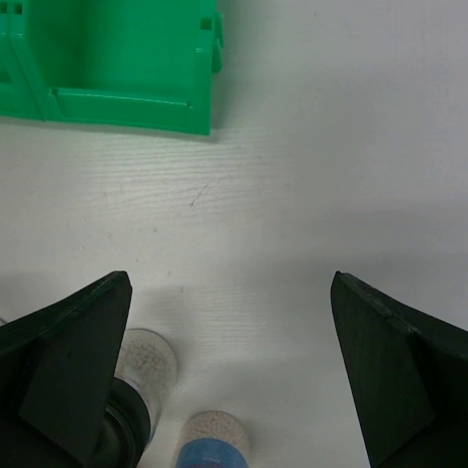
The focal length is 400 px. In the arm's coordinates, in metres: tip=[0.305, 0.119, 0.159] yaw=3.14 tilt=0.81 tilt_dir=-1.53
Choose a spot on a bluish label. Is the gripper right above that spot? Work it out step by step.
Bluish label: at (201, 453)
Going straight down, the gripper lands at: (241, 242)
Gap right in the image: about -0.026 m
Gap up in the image: about -0.136 m
Image right, in the arm's axes = (cos(yaw), sin(yaw)) = (cos(3.14), sin(3.14)) = (-1.000, 0.002)
Image up, in the arm's axes = (-sin(yaw), cos(yaw)) = (-0.002, -1.000)
Move = gap right * image right + gap up * image up = -0.026 * (-1.000, 0.002) + (-0.136) * (-0.002, -1.000) = (0.026, 0.136) m
Goal = tip + move = (0.305, 0.119) + (0.026, 0.136) = (0.331, 0.255) m
Distance to move = sqrt(0.026^2 + 0.136^2) = 0.138 m
Lined up (within 0.02 m)? 0.138 >= 0.02, so no
